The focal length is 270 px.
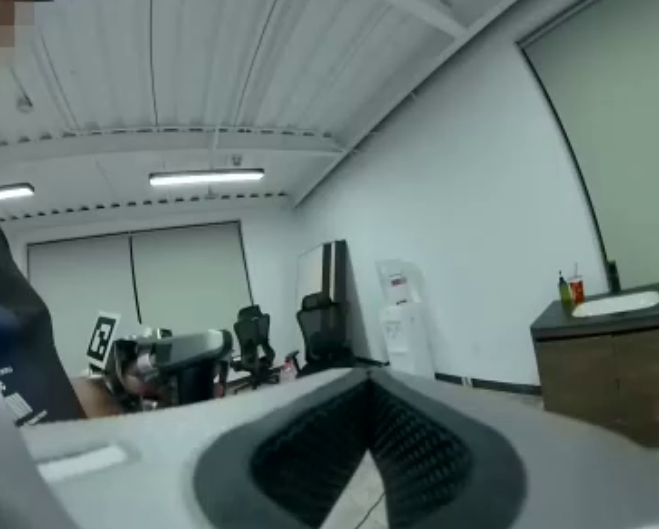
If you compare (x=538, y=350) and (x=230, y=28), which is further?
(x=230, y=28)

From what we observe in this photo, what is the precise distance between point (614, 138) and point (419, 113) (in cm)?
159.6

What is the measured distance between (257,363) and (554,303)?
316.4 cm

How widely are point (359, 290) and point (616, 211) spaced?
282.3cm

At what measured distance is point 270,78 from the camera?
190.1 cm

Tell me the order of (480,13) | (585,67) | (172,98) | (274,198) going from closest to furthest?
(585,67)
(480,13)
(172,98)
(274,198)

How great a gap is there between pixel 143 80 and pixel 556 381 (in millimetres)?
3197

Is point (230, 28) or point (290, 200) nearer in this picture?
point (230, 28)

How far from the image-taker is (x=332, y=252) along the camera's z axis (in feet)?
11.510

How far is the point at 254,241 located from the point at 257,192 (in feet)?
2.647

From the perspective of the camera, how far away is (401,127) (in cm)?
237.3

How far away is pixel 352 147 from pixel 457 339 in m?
2.312

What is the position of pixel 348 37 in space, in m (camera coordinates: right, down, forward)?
(0.091, -1.644, 1.588)

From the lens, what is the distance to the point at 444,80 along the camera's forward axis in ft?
5.965

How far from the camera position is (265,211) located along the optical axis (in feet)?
15.073

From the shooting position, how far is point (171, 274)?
3.955m

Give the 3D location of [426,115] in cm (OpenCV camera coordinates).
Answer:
(83.1, -131.2, 207.2)

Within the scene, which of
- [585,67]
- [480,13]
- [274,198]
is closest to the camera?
[585,67]

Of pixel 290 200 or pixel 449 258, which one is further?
pixel 290 200

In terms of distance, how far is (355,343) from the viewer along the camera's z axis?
12.419 feet

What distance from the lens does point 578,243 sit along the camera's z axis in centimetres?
122.9

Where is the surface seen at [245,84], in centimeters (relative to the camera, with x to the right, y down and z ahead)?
(-71.8, -142.1, 190.1)

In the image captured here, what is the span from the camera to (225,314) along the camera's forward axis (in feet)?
13.799
